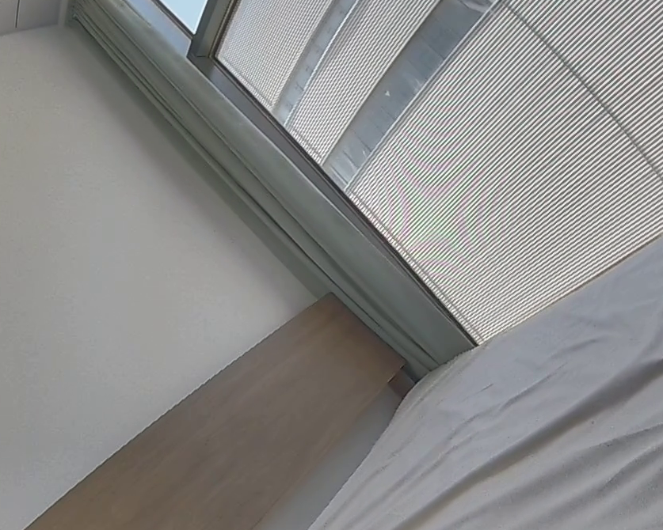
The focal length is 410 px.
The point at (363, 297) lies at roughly 1.45 meters from the camera.
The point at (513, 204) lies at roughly 1.17 meters from the camera.
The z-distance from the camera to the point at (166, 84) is 1.61 meters.
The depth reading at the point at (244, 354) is 1.26 meters.
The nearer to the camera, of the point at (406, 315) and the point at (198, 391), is the point at (198, 391).
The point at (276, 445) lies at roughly 1.11 meters from the camera.
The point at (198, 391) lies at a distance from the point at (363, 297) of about 0.64 meters.
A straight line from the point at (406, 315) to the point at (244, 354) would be 0.55 meters long.
